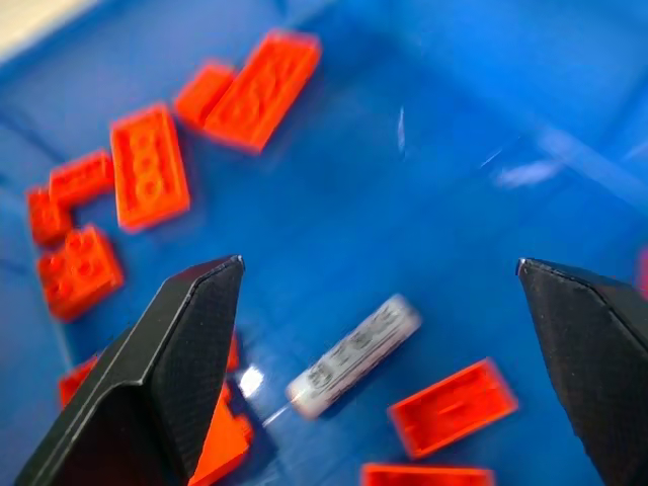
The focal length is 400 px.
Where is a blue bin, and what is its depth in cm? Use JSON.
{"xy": [462, 137], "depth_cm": 16.8}
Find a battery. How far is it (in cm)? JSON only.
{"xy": [351, 358], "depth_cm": 13.1}
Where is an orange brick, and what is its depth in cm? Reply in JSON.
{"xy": [152, 192], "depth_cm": 17.9}
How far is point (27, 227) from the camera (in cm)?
18.7
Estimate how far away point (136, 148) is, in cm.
18.8
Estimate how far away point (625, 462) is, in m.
0.07
